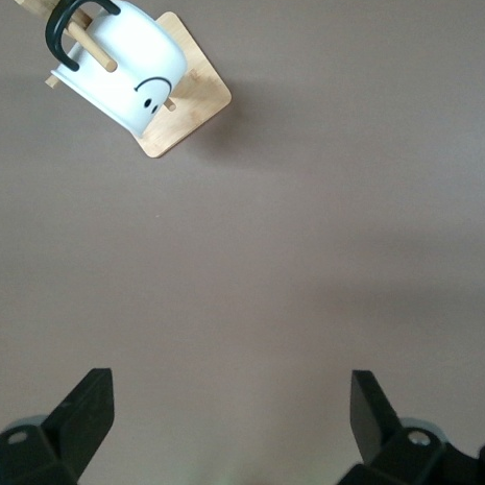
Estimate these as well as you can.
With the gripper as reference, the white mug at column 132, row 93 sits to the left.
On the wrist cam picture, the black handle is away from where the fingers aim, vertically, by 21.9 cm up.
The left/right displacement of the black handle relative to the tool tip is 13.8 cm to the left.
